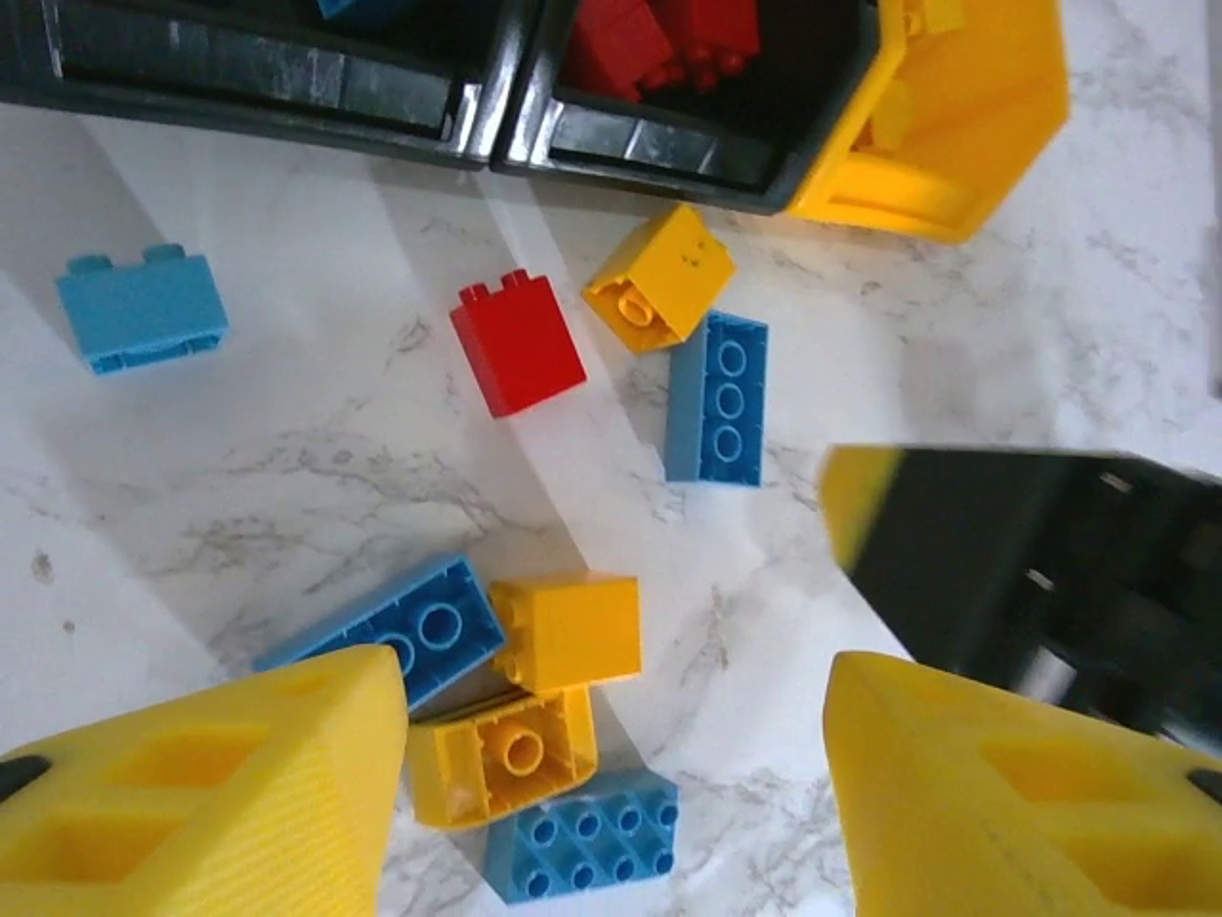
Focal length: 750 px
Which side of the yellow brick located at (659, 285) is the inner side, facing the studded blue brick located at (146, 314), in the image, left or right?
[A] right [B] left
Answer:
[B]
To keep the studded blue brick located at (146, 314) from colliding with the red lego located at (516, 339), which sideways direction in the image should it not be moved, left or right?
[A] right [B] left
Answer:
[A]
